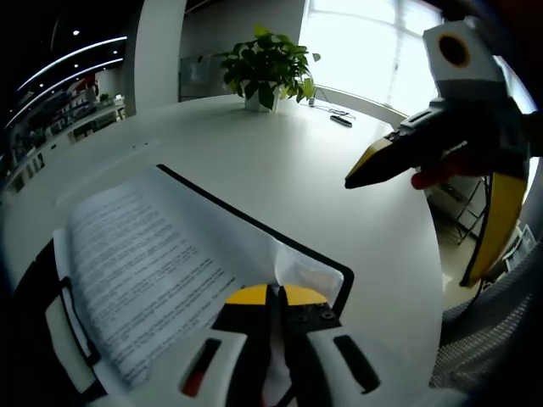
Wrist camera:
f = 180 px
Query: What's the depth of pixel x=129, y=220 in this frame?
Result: 14.8 cm.
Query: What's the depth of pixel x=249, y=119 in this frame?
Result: 51.7 cm.
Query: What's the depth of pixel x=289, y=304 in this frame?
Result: 7.9 cm.
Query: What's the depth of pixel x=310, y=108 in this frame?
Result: 86.2 cm.
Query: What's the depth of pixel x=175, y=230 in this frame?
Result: 15.1 cm.
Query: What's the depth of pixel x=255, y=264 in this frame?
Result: 13.2 cm.
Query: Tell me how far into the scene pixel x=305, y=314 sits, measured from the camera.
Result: 7.0 cm.
